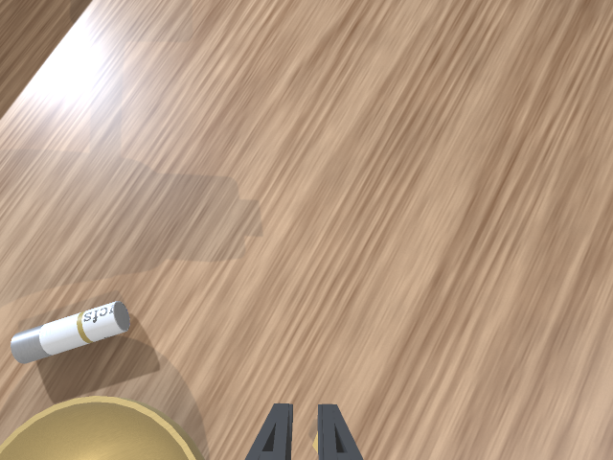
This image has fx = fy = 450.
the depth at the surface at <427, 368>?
10.8in, roughly.
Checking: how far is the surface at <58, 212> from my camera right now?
The surface at <58, 212> sits about 13.0in away.
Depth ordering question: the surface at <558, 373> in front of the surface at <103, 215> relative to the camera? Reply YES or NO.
YES
